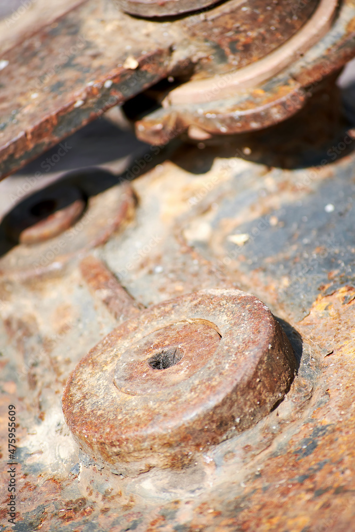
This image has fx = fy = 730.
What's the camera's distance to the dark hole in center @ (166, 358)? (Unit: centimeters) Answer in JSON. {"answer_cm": 22.4}
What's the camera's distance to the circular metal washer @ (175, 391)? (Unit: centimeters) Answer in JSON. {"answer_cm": 20.9}
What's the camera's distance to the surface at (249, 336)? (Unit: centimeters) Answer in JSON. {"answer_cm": 21.3}
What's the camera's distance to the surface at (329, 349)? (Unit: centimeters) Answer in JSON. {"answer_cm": 23.1}
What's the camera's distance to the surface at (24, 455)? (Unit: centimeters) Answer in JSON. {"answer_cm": 24.5}
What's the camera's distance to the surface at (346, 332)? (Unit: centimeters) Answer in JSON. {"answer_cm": 23.4}
